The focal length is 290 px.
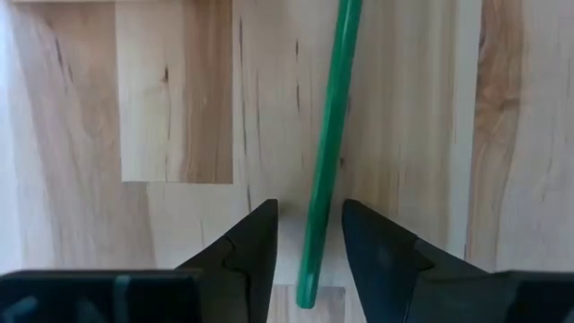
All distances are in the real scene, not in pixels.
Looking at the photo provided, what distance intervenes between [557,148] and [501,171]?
0.065ft

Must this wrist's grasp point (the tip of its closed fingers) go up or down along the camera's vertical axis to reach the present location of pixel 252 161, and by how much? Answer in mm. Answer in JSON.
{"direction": "up", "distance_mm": 20}

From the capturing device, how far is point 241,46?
0.336ft

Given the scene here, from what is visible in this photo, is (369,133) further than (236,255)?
Yes

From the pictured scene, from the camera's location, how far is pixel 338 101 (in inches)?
3.97

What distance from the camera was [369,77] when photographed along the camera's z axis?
0.332 feet

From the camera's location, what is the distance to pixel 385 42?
10.0 cm

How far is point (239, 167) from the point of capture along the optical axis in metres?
0.107

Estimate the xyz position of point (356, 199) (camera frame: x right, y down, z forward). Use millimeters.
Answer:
(25, 13, 106)

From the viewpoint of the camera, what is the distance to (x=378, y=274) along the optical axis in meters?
0.074

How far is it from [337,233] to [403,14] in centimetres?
8.0

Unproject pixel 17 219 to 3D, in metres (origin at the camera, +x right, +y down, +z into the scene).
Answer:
(-0.108, 0.022, 0.115)

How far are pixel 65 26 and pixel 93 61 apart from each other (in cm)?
1.6

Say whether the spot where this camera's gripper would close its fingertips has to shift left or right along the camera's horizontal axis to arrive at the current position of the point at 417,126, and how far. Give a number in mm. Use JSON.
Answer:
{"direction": "right", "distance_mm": 35}

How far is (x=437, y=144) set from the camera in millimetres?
102

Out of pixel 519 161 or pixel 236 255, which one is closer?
pixel 236 255

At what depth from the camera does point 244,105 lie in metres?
0.105

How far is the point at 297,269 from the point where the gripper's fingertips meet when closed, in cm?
2.2

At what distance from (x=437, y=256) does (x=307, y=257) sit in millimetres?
51

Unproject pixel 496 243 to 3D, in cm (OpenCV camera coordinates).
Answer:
(7.6, 2.9, 10.5)

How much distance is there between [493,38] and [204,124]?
0.343 feet

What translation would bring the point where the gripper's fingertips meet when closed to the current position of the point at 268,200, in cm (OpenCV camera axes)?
(-1.7, -0.6, -0.7)

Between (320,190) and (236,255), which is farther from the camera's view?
(320,190)

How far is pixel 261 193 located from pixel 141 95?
0.187 ft

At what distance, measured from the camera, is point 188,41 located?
0.103 m
